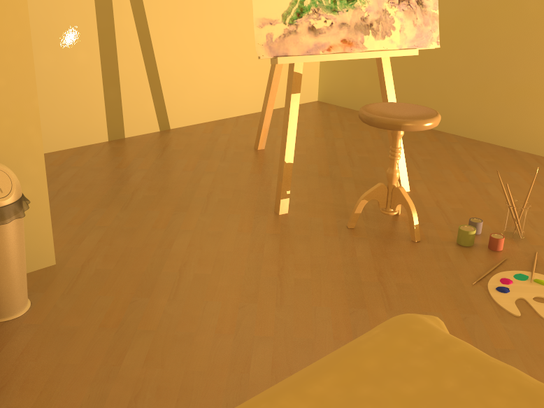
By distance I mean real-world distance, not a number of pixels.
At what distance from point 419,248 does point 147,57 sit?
2304 mm

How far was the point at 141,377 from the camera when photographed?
72.0 inches

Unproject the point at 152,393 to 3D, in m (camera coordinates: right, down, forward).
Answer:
(-0.34, 0.54, 1.77)

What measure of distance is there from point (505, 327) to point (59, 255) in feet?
5.66

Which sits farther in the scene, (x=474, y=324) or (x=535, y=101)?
(x=535, y=101)

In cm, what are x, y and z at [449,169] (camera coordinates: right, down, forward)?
(105, -21, 370)

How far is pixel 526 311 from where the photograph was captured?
224 cm

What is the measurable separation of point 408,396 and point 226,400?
2.43 ft

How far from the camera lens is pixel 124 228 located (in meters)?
2.79

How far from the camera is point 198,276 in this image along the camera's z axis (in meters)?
2.40

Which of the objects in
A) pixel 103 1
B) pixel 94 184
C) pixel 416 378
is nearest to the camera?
pixel 416 378

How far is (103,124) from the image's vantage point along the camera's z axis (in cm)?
397

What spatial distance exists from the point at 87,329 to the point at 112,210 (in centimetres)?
102

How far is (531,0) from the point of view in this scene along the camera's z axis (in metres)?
3.80

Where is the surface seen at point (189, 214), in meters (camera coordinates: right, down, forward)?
(-0.39, 0.05, 2.96)

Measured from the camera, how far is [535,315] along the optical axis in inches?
87.5

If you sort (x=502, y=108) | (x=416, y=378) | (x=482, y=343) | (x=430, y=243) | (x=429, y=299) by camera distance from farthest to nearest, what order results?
1. (x=502, y=108)
2. (x=430, y=243)
3. (x=429, y=299)
4. (x=482, y=343)
5. (x=416, y=378)

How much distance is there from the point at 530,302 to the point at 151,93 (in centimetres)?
279

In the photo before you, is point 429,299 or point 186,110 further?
point 186,110

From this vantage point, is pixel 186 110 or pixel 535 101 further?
pixel 186 110

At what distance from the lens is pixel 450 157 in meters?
3.92

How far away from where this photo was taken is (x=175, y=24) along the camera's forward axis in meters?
4.12

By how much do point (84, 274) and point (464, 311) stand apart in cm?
142
